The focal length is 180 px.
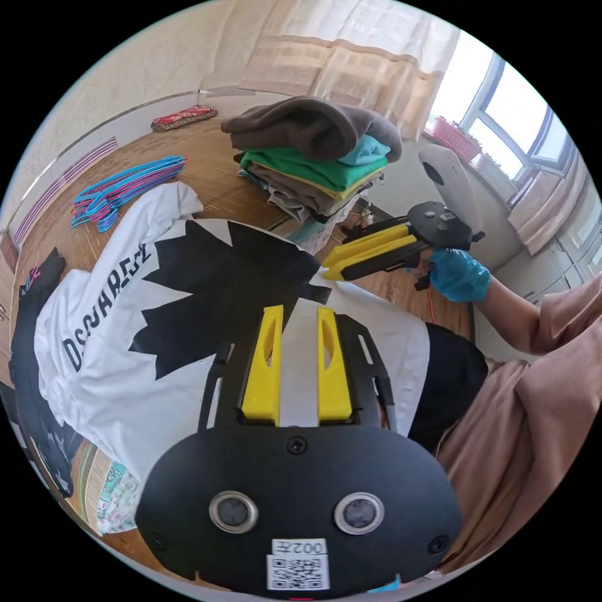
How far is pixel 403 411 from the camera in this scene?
145 mm

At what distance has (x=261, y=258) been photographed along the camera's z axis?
250 millimetres

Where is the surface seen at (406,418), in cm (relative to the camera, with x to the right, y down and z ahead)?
(10.3, 11.5, 14.1)

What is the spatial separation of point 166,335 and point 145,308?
6.3 centimetres

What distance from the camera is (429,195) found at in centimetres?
107.0

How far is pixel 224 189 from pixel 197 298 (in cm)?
33.7

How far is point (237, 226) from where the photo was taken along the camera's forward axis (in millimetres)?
280

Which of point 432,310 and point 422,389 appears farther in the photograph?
point 432,310

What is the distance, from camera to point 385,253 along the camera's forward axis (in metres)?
0.151

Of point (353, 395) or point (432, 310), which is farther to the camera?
point (432, 310)

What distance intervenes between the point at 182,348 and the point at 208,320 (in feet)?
0.164

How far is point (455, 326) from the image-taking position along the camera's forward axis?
1065 millimetres

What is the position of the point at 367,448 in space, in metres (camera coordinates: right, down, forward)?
(0.020, 0.045, 0.043)

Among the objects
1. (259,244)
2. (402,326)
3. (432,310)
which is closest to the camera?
(402,326)

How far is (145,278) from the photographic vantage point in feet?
0.715

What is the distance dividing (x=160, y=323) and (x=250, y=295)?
0.136m

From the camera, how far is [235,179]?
41.1 centimetres

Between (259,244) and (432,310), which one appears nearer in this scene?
(259,244)

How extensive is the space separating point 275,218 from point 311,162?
14.7 centimetres

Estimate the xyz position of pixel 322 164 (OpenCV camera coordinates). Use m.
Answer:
(0.029, -0.231, 0.237)

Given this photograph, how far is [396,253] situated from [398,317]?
0.083 m

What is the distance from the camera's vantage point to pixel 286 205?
357mm

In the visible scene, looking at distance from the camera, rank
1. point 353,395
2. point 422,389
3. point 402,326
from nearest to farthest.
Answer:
point 353,395 < point 422,389 < point 402,326
